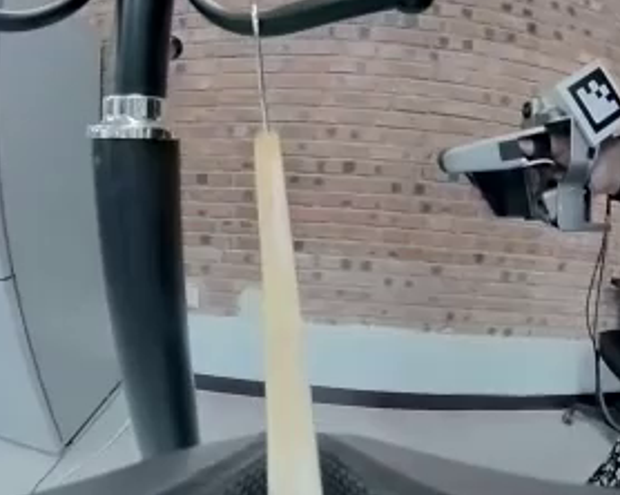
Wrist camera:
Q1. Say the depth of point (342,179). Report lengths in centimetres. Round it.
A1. 121

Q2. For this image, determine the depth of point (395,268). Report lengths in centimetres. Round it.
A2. 127

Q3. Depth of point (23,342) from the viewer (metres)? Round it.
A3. 0.78

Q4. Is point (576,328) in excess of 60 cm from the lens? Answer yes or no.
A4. Yes.

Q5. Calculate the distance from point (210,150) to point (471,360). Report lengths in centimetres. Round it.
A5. 137

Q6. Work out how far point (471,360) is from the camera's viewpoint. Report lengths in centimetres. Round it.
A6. 134

